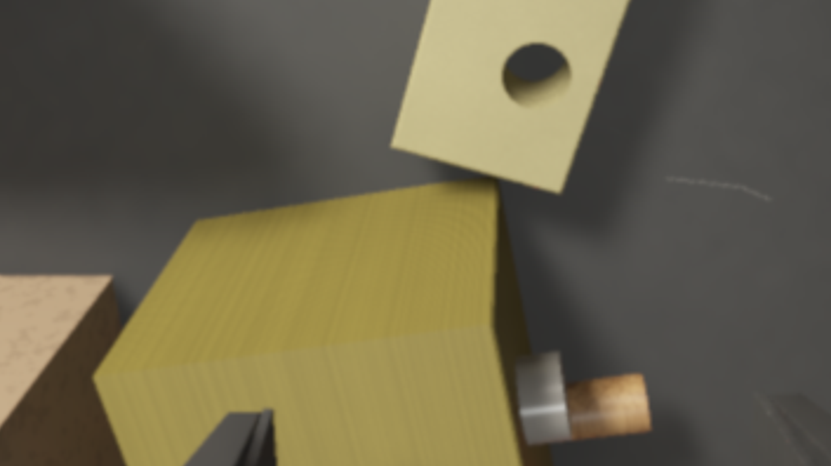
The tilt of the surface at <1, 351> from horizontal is 90 deg.
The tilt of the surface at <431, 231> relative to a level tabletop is 90 deg.
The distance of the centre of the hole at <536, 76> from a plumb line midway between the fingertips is 0.034 m.
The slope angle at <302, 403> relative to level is 0 deg.
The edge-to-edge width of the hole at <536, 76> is 0.013 m.
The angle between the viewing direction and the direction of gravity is 27 deg.
